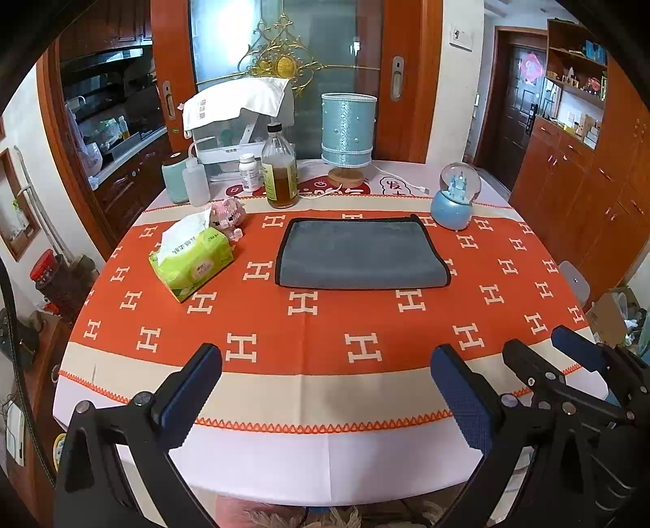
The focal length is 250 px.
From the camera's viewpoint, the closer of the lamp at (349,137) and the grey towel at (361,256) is the grey towel.
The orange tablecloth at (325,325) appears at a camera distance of 0.361 metres.
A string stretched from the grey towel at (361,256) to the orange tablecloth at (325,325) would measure 0.145 metres.
